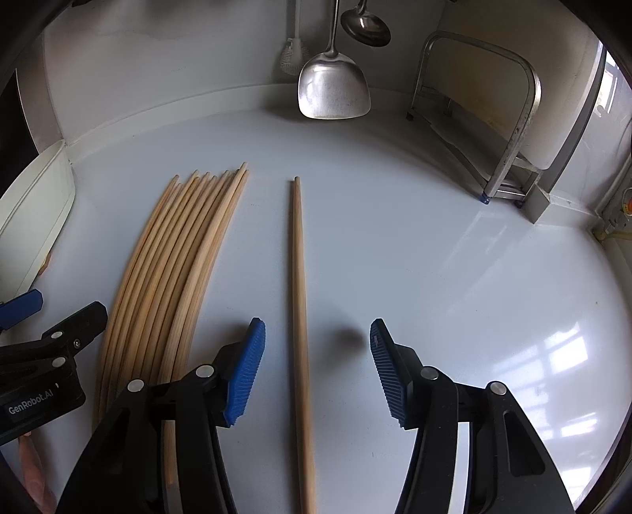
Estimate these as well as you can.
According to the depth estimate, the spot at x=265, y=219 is 17.2 cm from the camera.
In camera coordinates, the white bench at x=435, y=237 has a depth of 17.2 cm.
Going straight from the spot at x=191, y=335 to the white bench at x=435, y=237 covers 18.0 cm.
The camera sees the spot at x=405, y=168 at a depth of 22.6 cm.
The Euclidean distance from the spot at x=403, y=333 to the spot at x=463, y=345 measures 4.2 cm.
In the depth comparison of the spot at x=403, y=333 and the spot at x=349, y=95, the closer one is the spot at x=403, y=333.
